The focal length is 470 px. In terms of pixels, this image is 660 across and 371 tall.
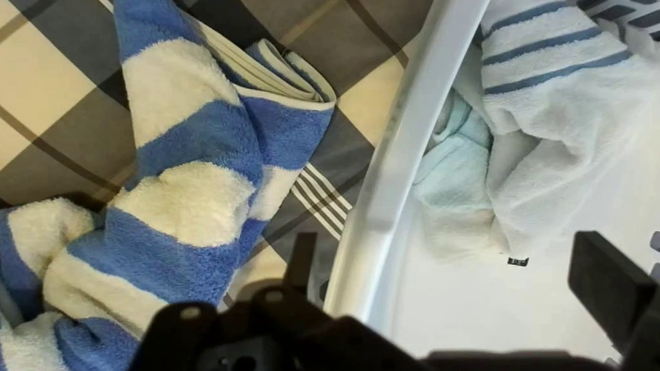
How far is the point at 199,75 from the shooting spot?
1.350 feet

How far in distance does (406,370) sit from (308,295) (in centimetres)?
4.7

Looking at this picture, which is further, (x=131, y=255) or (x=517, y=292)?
(x=517, y=292)

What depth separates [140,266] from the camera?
42.0 cm

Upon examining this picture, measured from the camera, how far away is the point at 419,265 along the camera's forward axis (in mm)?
547

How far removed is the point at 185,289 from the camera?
0.413 metres

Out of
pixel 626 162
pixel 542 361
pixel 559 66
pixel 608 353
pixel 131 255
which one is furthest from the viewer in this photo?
pixel 608 353

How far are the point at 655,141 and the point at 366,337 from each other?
0.552 m

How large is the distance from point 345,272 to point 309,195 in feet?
0.723

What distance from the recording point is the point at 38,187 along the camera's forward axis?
1.611 feet

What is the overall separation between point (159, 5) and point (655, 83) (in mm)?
427

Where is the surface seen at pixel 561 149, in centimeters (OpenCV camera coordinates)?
(20.0, -3.1, 39.7)

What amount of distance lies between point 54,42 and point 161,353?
1.453 feet

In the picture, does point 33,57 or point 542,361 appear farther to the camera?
point 33,57

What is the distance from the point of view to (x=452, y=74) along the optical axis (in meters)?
0.249

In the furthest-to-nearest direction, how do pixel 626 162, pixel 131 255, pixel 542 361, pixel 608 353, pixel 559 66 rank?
pixel 608 353, pixel 626 162, pixel 131 255, pixel 559 66, pixel 542 361

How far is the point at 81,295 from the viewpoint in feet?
1.480

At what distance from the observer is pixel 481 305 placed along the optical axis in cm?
56.8

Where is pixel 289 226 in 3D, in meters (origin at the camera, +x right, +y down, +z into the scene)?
(-0.044, 0.045, 0.518)

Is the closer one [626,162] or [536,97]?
[536,97]

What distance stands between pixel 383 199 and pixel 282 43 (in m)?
0.250

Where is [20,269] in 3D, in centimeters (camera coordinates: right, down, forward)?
(-29.1, 8.0, 46.4)

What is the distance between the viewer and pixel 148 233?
0.415m
